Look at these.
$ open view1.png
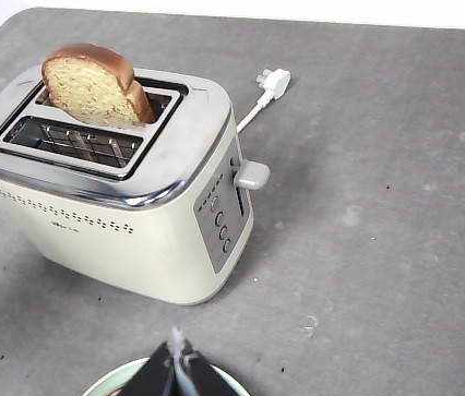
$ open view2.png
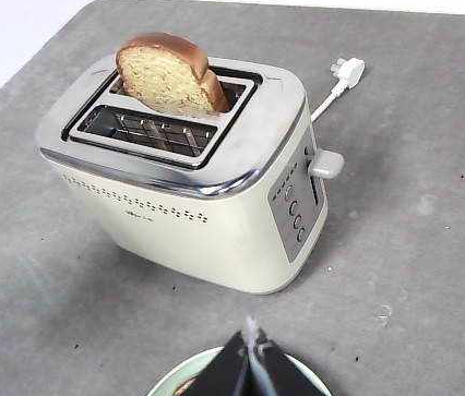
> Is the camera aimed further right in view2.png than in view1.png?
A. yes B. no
B. no
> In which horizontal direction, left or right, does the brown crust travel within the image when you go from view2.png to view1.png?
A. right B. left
B. left
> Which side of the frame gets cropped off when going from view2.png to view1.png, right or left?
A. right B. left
B. left
